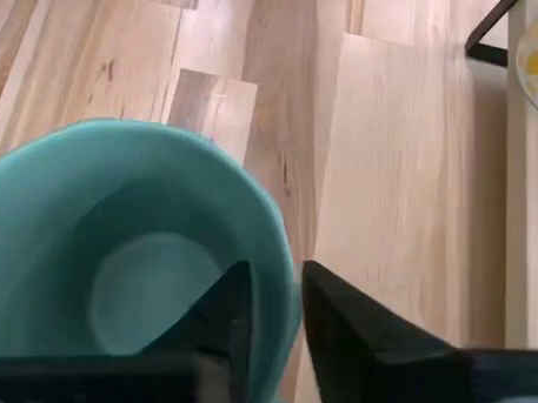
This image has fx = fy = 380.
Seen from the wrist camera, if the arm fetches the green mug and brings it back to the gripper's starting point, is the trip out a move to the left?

Yes

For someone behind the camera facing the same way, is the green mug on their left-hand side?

Yes

